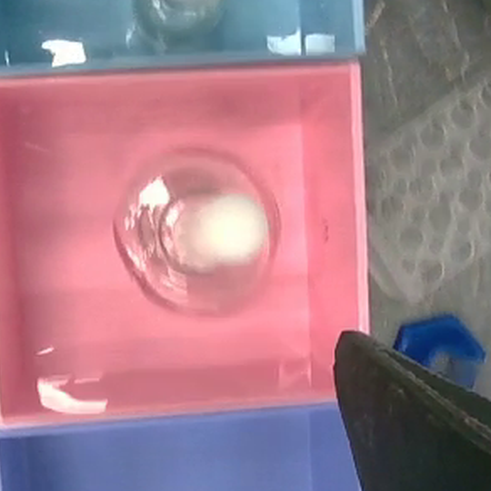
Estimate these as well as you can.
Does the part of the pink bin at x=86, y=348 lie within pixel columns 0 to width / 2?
Yes.

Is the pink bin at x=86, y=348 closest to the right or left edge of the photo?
Left.

